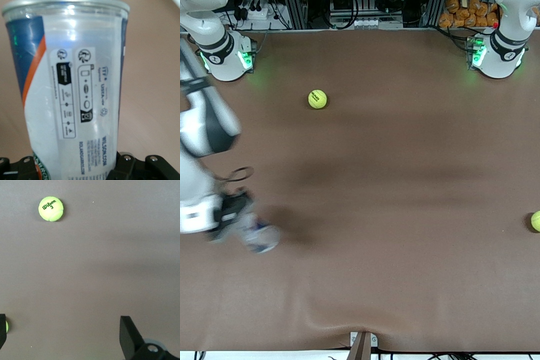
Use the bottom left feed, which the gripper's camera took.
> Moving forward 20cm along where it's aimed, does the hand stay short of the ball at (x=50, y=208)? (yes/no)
Yes.
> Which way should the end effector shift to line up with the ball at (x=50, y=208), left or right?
I'm going with left.
